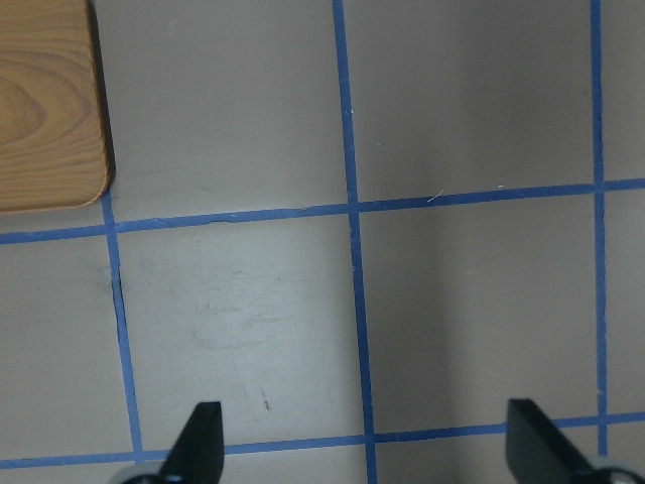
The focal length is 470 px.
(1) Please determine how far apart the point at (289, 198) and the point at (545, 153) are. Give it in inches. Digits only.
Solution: 9.9
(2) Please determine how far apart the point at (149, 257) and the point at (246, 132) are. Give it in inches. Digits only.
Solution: 6.2
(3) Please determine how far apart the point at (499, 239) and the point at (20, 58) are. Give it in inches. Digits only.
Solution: 19.4
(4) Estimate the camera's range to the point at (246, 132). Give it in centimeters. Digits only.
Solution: 45.0
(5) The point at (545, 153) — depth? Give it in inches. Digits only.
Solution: 17.7
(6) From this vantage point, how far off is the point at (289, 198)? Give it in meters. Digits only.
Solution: 0.456
